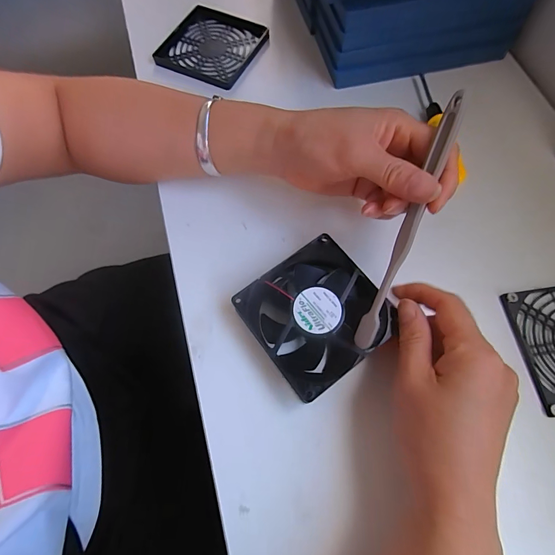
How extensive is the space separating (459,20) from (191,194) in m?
0.300

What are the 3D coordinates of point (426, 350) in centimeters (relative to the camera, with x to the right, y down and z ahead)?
(9.2, 4.6, 21.3)

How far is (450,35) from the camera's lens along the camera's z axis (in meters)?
0.338

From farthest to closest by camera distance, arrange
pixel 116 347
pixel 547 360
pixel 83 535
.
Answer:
1. pixel 116 347
2. pixel 83 535
3. pixel 547 360

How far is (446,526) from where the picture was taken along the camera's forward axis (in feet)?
0.544

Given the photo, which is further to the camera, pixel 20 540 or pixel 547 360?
pixel 547 360

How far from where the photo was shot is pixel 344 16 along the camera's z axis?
0.975 ft

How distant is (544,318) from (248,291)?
8.94 inches

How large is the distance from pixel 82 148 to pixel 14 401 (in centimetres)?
20.0

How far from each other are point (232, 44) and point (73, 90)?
19.6cm

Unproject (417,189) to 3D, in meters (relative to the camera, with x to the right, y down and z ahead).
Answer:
(0.086, -0.054, 0.211)

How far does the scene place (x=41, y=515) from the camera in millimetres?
219

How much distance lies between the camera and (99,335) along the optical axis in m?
0.468

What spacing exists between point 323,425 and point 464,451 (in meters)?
0.093

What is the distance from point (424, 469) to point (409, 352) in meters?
0.064

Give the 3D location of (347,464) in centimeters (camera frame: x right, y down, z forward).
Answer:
(4.6, 12.4, 22.8)

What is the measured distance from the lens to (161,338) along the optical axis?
1.612 ft

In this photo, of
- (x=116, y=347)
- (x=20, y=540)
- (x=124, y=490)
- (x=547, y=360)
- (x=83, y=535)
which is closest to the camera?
(x=20, y=540)

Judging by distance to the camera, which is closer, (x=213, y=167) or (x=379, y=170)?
(x=379, y=170)

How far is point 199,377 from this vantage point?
26.0cm

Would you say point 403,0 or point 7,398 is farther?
point 403,0

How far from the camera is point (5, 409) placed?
227 mm

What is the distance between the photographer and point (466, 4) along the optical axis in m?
0.309
